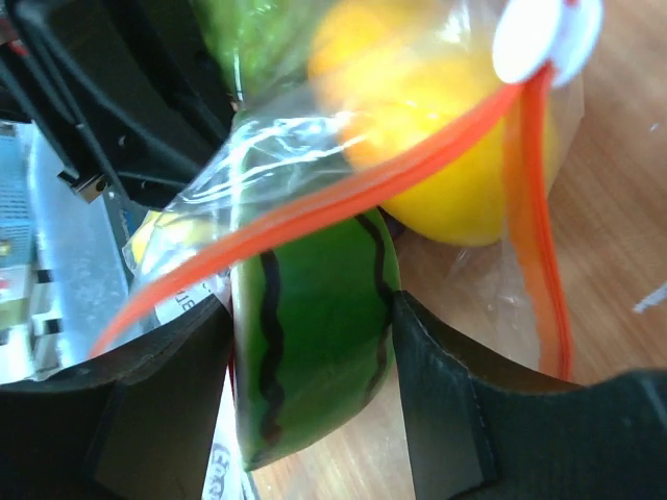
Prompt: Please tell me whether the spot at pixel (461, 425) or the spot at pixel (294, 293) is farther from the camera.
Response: spot at pixel (294, 293)

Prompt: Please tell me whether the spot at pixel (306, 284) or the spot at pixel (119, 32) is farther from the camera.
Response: spot at pixel (119, 32)

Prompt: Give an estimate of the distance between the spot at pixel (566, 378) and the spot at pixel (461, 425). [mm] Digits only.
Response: 96

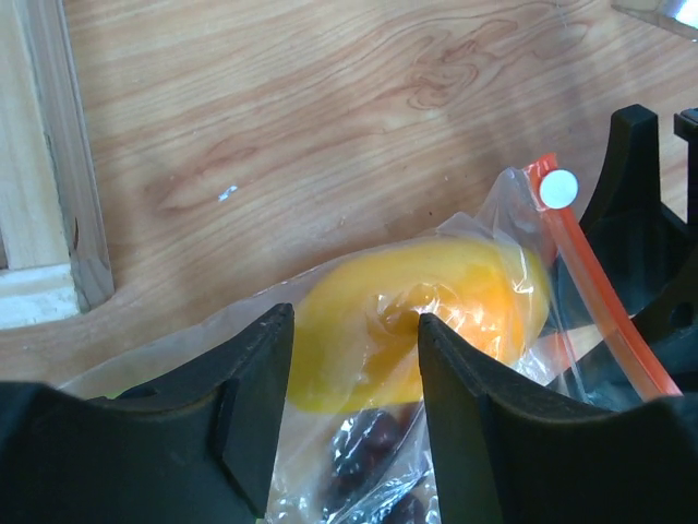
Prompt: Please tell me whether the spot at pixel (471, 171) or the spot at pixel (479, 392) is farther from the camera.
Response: spot at pixel (471, 171)

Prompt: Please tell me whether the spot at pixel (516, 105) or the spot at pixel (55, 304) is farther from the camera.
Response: spot at pixel (516, 105)

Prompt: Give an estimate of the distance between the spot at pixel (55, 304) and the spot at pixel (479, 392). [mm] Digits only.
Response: 115

